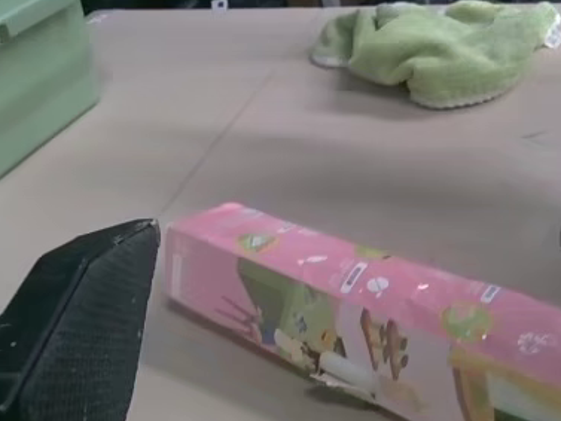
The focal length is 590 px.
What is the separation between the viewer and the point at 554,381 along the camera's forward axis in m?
0.225

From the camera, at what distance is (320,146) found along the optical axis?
49.4 centimetres

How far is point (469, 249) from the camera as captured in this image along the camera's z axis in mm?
369

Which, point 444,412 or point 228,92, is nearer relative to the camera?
point 444,412

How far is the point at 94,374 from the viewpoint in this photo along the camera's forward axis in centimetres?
7.5

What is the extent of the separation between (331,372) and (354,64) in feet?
1.108

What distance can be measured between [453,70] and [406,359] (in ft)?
1.027

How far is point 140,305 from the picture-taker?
94 mm

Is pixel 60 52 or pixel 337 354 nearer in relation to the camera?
pixel 337 354

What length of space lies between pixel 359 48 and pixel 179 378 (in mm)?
350

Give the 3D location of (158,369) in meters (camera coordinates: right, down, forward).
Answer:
(-0.068, 0.089, 0.333)

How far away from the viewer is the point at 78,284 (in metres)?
0.073

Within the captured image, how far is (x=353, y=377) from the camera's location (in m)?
0.284

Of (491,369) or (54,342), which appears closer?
(54,342)

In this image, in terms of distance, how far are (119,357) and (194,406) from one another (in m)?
0.241

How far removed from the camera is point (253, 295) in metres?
0.312

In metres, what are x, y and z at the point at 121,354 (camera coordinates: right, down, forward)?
(-0.023, 0.021, 0.085)

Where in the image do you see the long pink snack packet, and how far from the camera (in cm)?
[393,345], 26.5 cm
